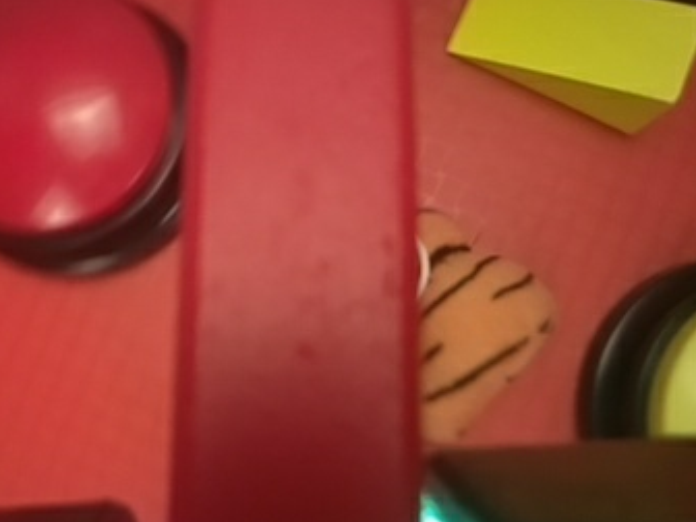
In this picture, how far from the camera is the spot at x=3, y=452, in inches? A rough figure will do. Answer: 8 in.
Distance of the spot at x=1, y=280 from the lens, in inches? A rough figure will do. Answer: Estimated at 8 in.
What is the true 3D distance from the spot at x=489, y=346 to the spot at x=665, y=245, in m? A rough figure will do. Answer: Best guess: 0.08 m.
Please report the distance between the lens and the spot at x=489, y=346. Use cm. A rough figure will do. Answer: The spot at x=489, y=346 sits about 16 cm away.
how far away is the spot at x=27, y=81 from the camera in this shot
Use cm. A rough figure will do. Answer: The camera is 17 cm from the spot at x=27, y=81.
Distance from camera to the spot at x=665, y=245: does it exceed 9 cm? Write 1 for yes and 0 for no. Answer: 1
